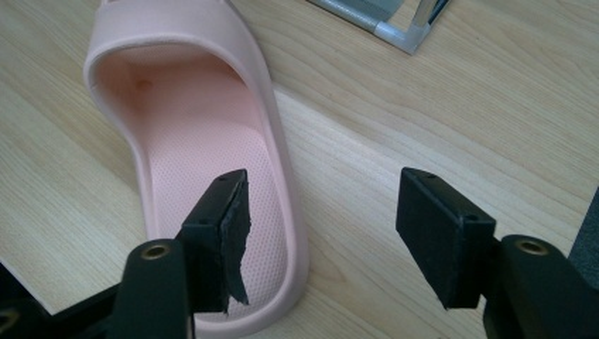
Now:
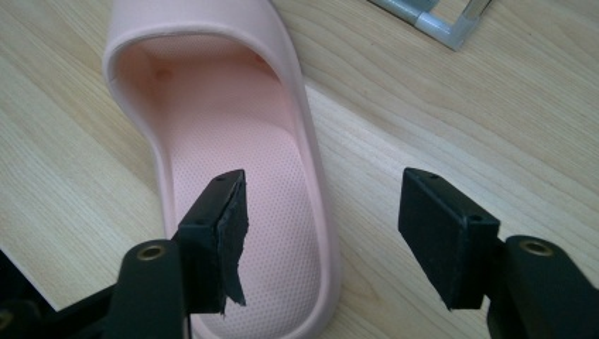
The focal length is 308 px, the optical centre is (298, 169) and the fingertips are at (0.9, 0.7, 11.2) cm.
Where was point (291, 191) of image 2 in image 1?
[259, 184]
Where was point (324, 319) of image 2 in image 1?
[290, 300]
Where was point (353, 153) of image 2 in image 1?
[320, 149]
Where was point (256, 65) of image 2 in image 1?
[225, 72]
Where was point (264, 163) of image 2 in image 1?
[235, 159]
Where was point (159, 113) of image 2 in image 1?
[138, 119]
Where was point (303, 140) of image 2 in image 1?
[269, 138]
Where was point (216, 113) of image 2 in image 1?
[192, 117]
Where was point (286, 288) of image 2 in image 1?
[253, 273]
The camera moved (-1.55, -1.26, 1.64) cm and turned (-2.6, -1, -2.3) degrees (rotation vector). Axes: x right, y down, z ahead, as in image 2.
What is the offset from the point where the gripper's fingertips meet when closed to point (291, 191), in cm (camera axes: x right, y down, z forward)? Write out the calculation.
Match in image 1: (259, 184)
Lens distortion: small
With the camera's turn undone = (259, 184) rotated by (2.6, 1, 2.3) degrees = (264, 169)
Shift in x = 264 - 291 = -27 px
Pixels from centre = 264 - 298 = -34 px
Depth = (focal length · move right - pixels from centre · move ahead) / shift = (308 · (-1.55) - (-34) · 1.64) / (-27) = (-477.4 - (-55.76)) / (-27) = -421.64 / (-27) = 15.6 cm
Right of the camera = (x - centre x) · depth / focal length = (291 - 298) · 15.6 / 308 = -0.4 cm
Down from the camera = (y - centre y) · depth / focal length = (191 - 169) · 15.6 / 308 = 1.1 cm
Offset = (right, down, depth) - fingertips = (-0.4, 1.1, 15.6) - (0.9, 0.7, 11.2) = (-1.3, 0.4, 4.4) cm
Between the fingers? no
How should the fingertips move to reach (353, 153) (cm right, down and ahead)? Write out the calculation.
Match in image 1: (320, 149)
Lens distortion: small
With the camera's turn undone = (320, 149) rotated by (2.6, 1, 2.3) degrees = (327, 136)
Shift in x = 327 - 353 = -26 px
Pixels from centre = 327 - 298 = 29 px
Depth = (focal length · move right - pixels from centre · move ahead) / shift = (308 · (-1.55) - 29 · 1.64) / (-26) = (-477.4 - 47.56) / (-26) = -524.96 / (-26) = 20.2 cm
Right of the camera = (x - centre x) · depth / focal length = (353 - 298) · 20.2 / 308 = 3.6 cm
Down from the camera = (y - centre y) · depth / focal length = (153 - 169) · 20.2 / 308 = -1.0 cm
Offset = (right, down, depth) - fingertips = (3.6, -1.0, 20.2) - (0.9, 0.7, 11.2) = (2.7, -1.7, 9.0) cm
Between the fingers? no
